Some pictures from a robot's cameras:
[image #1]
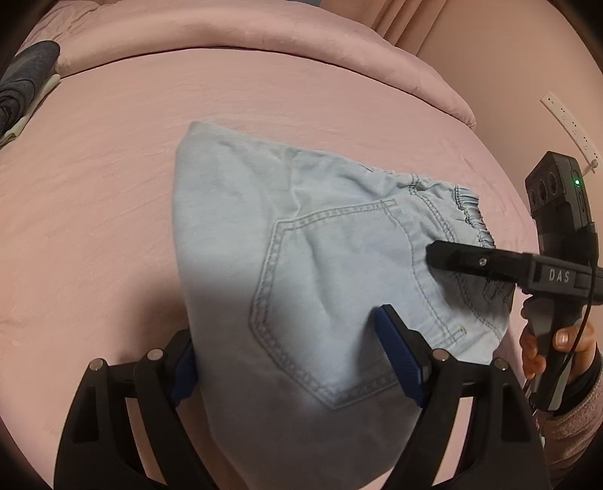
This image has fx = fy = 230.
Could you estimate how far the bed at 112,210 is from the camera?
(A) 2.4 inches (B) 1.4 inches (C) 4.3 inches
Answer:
(C)
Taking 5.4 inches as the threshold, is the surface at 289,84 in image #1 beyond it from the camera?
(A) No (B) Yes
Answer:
(B)
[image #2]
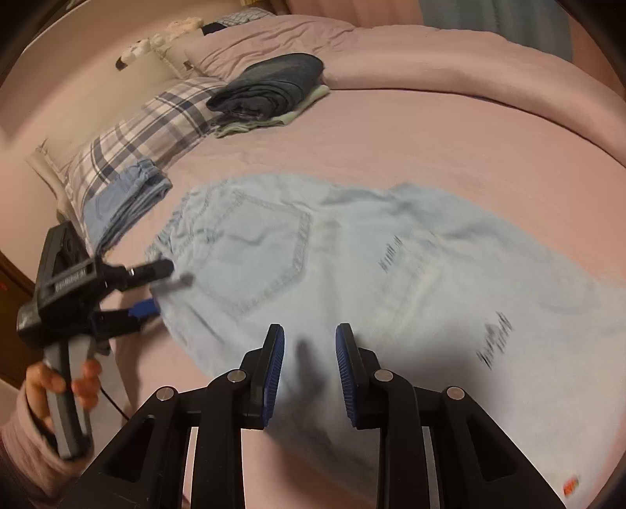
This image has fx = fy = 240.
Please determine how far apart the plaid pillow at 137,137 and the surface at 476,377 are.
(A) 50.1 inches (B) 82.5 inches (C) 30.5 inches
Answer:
(C)
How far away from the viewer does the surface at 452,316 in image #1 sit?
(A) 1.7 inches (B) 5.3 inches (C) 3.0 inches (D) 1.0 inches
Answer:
(B)
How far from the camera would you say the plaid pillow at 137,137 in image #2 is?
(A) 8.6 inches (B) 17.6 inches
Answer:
(B)
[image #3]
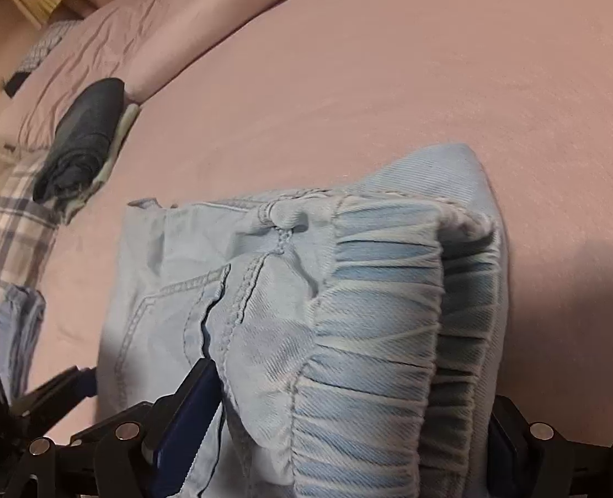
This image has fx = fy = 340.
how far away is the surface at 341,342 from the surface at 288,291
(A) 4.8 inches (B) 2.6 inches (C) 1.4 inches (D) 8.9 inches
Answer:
(C)
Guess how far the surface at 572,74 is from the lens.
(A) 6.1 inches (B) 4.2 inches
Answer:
(B)
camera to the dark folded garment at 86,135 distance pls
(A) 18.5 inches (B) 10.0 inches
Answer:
(A)
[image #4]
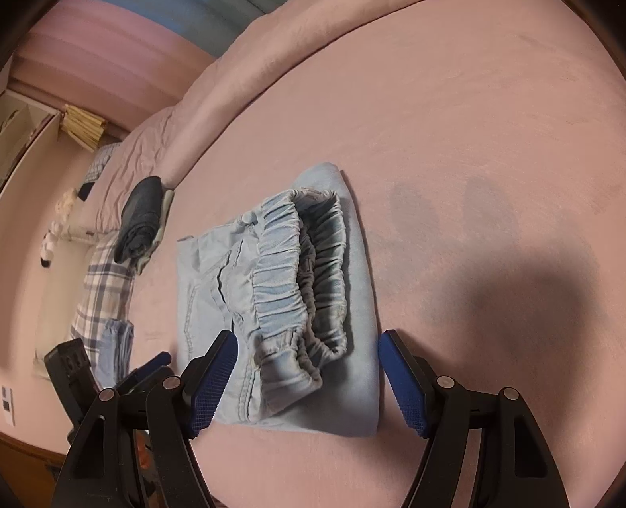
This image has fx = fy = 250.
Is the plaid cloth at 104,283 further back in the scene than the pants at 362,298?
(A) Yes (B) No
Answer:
(A)
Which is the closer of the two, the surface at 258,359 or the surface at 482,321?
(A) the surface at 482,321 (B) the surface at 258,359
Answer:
(A)
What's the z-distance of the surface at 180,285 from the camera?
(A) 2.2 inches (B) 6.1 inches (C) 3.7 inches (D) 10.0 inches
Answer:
(D)
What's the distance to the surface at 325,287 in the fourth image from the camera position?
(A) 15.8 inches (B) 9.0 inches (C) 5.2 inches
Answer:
(C)
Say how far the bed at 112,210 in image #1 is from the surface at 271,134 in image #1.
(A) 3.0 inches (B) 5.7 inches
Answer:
(B)
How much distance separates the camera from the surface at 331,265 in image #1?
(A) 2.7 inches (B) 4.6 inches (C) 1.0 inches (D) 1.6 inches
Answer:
(B)
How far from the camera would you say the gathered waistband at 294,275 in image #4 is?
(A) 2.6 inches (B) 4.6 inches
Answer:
(B)
